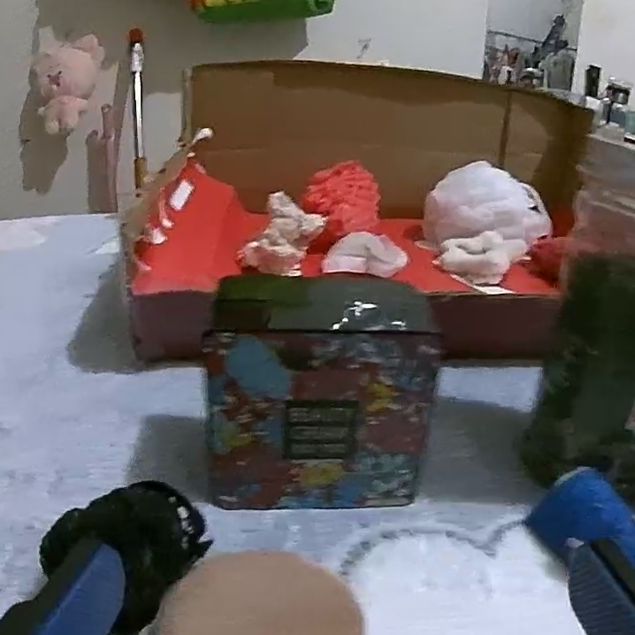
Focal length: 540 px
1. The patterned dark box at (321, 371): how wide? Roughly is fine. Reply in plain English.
A grasp on the patterned dark box at (321, 371) requires a jaw opening of about 7 centimeters.
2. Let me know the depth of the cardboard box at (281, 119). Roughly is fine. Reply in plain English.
The cardboard box at (281, 119) lies at roughly 41 centimeters from the camera.
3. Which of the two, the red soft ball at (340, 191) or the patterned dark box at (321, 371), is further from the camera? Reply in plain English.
Of the red soft ball at (340, 191) and the patterned dark box at (321, 371), the more remote from the camera is the red soft ball.
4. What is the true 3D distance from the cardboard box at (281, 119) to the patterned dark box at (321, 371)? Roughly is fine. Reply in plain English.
Going straight from the cardboard box at (281, 119) to the patterned dark box at (321, 371) covers 35 centimeters.
